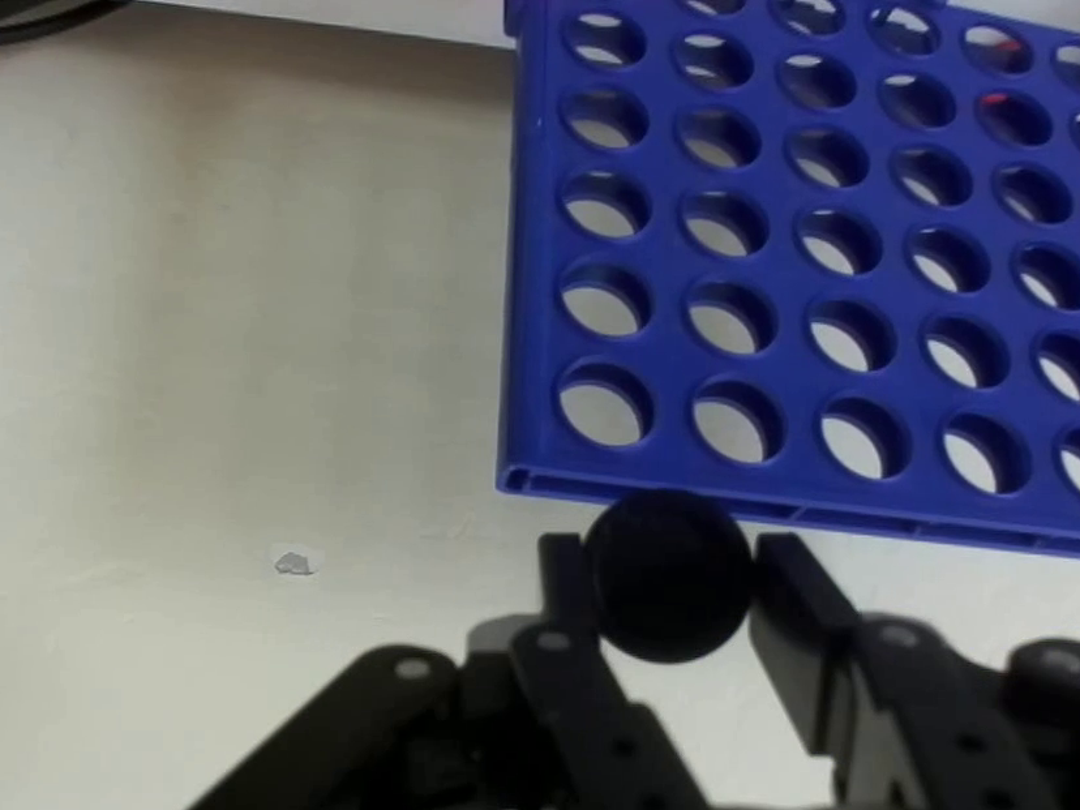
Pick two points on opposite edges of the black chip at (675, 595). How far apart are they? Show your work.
Real size ≈ 3.2 cm
Opposite edges: (656, 490), (687, 660)
Apparent size = √((687 − 656)² + (660 − 490)²) = 173 px
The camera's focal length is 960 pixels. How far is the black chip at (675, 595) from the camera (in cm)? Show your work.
Depth = focal length × real size / apparent size = 960 × 3.2 / 173 = 17.8 cm
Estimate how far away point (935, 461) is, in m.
0.228
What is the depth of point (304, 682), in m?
0.346
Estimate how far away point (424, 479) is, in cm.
37.8
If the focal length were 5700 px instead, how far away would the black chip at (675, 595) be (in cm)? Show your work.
Depth = focal length × real size / apparent size = 5700 × 3.2 / 173 = 105.4 cm
